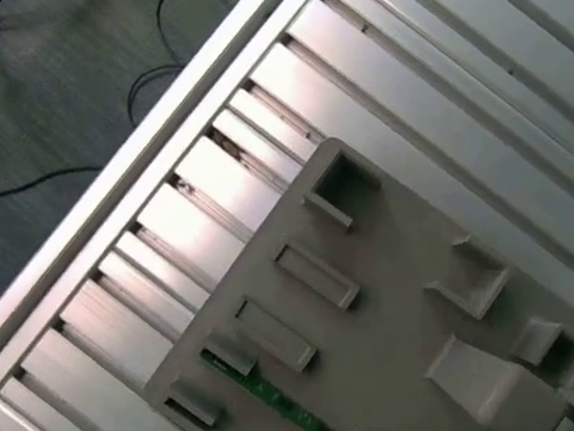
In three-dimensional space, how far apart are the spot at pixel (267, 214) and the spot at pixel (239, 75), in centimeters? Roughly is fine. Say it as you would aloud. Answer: Nine centimetres
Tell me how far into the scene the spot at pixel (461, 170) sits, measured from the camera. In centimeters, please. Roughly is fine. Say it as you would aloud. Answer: Thirty-six centimetres
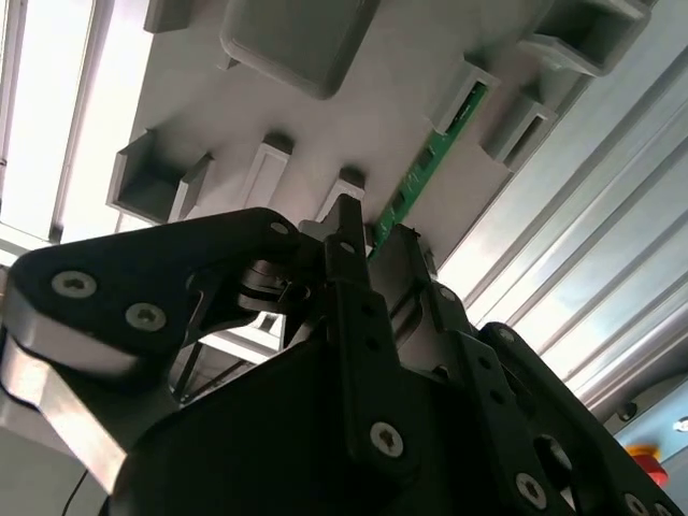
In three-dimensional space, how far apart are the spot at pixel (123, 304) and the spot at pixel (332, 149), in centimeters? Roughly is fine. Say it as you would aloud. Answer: Nineteen centimetres
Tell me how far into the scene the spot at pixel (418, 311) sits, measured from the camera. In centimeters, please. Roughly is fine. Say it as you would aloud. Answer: Twelve centimetres
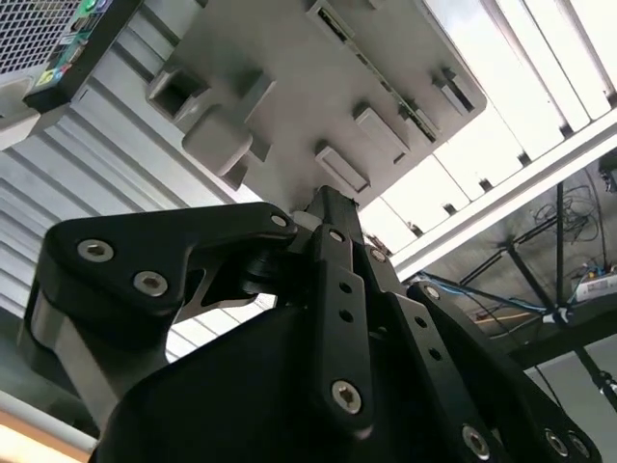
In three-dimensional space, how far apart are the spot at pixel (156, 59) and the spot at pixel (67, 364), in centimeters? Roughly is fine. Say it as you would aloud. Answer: Thirty-one centimetres
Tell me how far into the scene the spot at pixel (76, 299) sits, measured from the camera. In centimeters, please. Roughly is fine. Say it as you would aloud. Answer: Seven centimetres
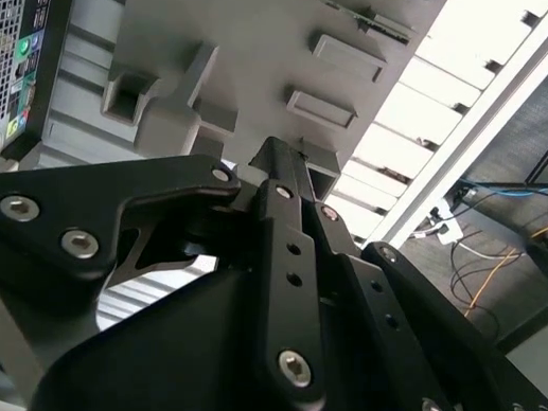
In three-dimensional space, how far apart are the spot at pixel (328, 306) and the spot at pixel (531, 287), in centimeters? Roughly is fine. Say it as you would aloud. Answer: One hundred eighty centimetres
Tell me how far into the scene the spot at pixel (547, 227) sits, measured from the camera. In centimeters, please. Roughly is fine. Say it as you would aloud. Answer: One hundred forty-one centimetres
